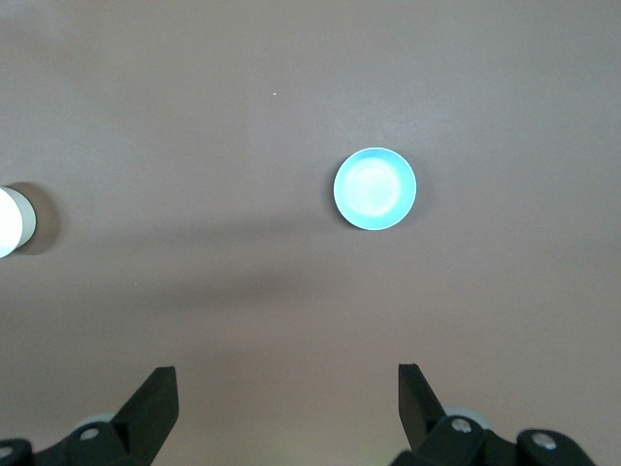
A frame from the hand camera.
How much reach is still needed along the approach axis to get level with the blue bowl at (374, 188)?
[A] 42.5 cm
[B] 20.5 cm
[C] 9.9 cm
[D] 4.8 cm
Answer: A
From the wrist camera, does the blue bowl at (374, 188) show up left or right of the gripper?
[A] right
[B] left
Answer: A
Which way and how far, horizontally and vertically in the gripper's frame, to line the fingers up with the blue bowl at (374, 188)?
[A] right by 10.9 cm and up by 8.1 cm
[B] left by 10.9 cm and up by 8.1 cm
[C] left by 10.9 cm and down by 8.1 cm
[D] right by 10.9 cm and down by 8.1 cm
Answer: A
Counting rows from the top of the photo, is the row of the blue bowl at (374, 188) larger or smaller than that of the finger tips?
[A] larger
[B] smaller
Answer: B
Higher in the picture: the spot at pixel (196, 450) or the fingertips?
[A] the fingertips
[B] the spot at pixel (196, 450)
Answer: A
